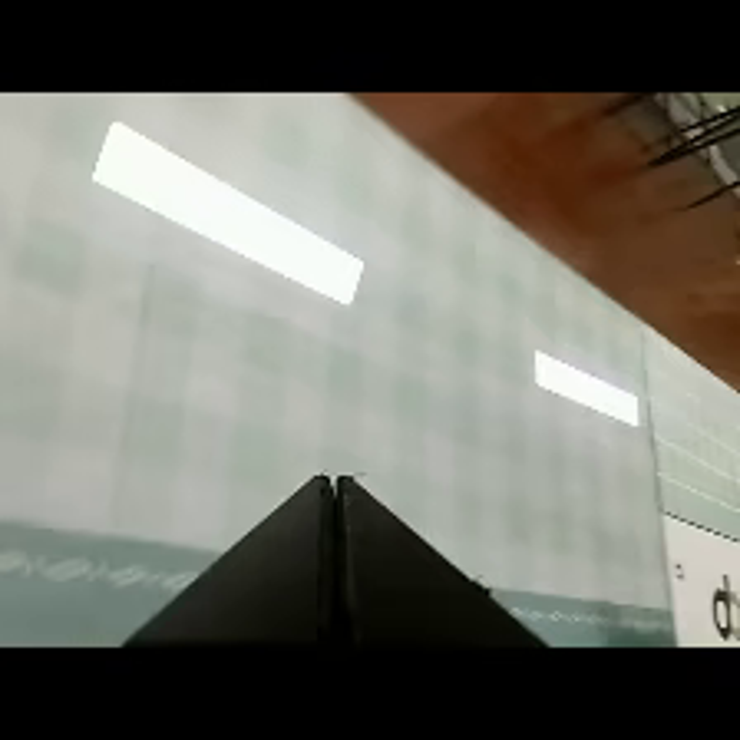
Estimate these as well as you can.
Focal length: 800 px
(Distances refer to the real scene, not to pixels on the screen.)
Estimate the distance that separates the spot at [374, 447] and the spot at [632, 348]. No need to be exact.
Estimated: 54 cm.
i need the depth for the spot at [632, 348]
No need to be exact.
Around 100 cm.
Estimate the distance from the camera to the spot at [140, 602]. No need to be exact.
About 43 cm.
Tell me the distance from the camera to the spot at [450, 434]. No need to be exact.
The depth is 67 cm.
Which of the spot at [374, 447] or the spot at [123, 586] is the shorter distance from the camera?
The spot at [123, 586] is in front.
how far is it the spot at [265, 341] to the spot at [123, 586]
No need to be exact.
About 19 cm, straight-line.
